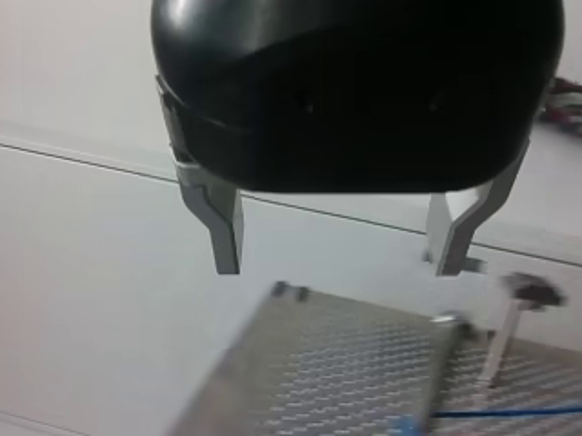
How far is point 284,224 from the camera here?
116.5 centimetres

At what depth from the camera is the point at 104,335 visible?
1279 millimetres

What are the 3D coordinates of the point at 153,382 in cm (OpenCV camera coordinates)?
(-31.9, 38.2, 127.8)

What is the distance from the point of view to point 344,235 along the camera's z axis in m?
1.141

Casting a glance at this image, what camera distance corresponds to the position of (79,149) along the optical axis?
126.7 cm

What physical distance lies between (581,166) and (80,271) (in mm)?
1173

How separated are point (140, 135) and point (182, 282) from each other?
1.409ft

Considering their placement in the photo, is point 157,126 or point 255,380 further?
point 157,126

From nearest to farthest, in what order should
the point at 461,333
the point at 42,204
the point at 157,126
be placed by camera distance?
1. the point at 461,333
2. the point at 42,204
3. the point at 157,126

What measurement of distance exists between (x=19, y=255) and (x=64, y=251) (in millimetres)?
115

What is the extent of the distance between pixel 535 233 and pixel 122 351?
0.983 meters

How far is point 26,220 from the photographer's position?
4.174ft

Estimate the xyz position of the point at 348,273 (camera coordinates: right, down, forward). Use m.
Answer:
(0.120, 0.117, 1.153)

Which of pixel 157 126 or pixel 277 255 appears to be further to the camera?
pixel 157 126

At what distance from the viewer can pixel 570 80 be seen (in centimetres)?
124.6

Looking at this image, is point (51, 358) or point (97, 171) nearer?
point (97, 171)

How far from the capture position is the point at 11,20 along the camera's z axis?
1454mm

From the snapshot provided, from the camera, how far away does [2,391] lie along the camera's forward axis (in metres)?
1.346

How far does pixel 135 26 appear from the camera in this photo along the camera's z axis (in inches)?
54.53

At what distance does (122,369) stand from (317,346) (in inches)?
34.61

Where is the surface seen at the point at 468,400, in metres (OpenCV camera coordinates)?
(0.160, 0.165, 0.493)

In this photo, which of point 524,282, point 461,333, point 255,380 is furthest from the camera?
point 524,282

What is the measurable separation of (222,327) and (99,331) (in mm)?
297
